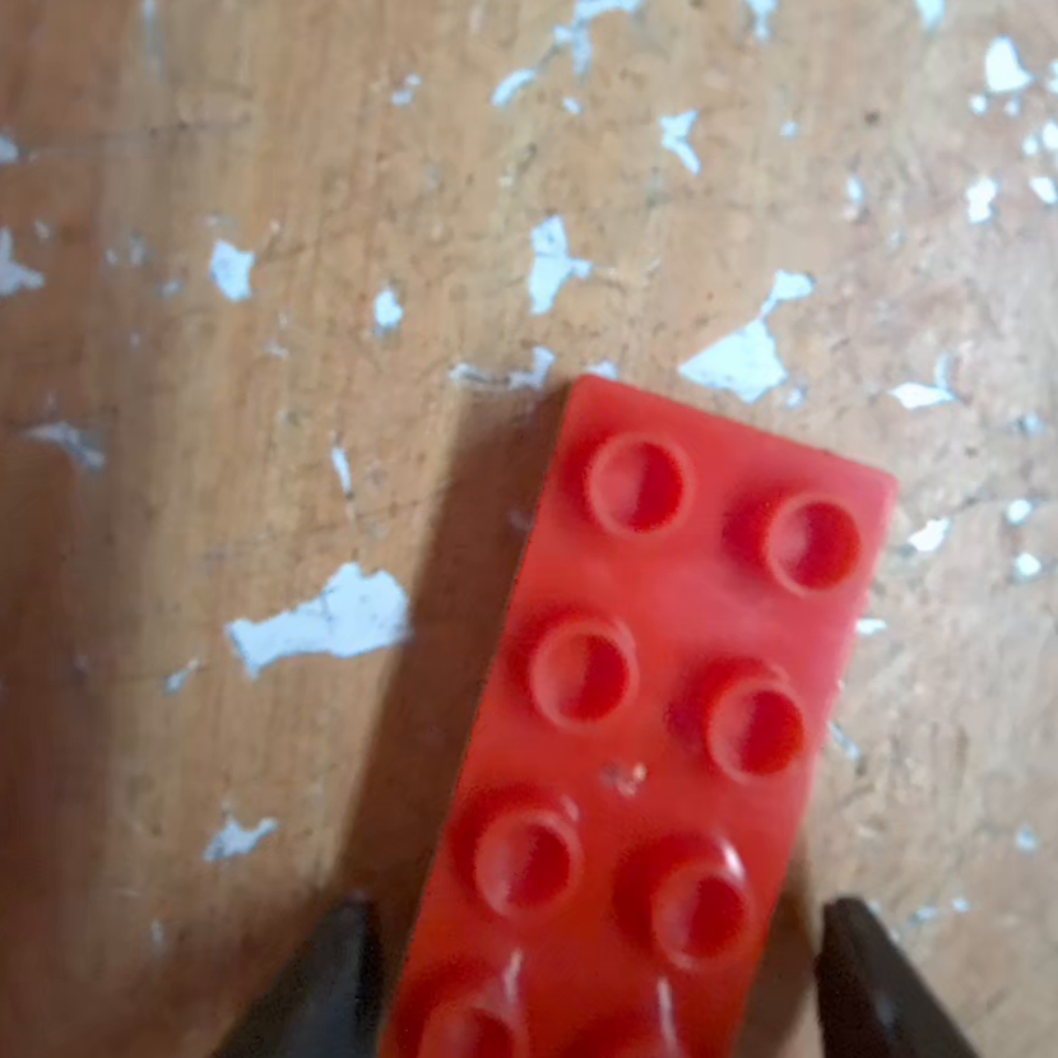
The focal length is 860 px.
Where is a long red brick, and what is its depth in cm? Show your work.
Pixel: (641, 762)
Edge pixels: (472, 724), (802, 822)
Size in pixels = √((802 − 472)² + (822 − 724)²) = 344 px
True size ≈ 3.3 cm
Depth = focal length × true size ÷ size in pixels = 860 × 3.3 ÷ 344 = 8.2 cm
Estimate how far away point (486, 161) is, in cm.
9.3
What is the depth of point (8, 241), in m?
0.090
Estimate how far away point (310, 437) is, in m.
0.093
